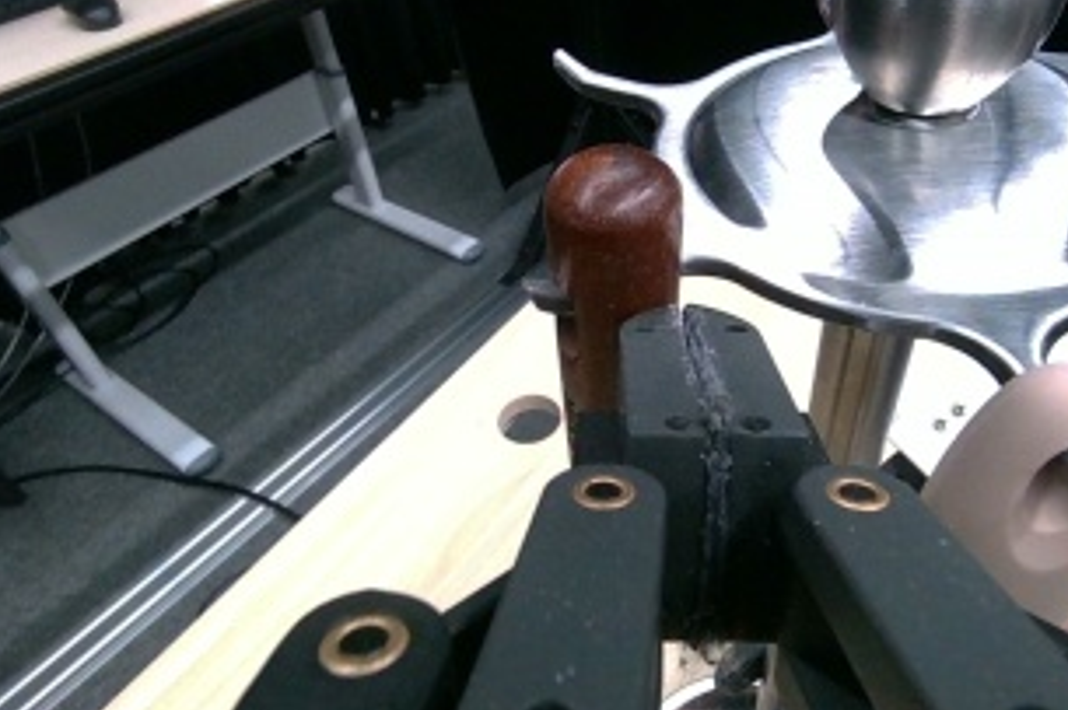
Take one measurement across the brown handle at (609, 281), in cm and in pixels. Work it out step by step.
Real size: about 1.7 cm
Endpoints: (555, 281), (677, 281)
Apparent size = 677 - 555 = 122 px
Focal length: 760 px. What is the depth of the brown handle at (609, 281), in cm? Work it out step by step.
Depth = focal length * real size / apparent size = 760 * 1.7 / 122 = 10.6 cm
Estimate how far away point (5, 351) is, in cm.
168.6
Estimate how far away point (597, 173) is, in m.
0.10
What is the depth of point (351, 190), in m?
2.08
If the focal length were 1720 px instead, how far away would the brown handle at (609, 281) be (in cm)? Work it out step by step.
Depth = focal length * real size / apparent size = 1720 * 1.7 / 122 = 24.0 cm
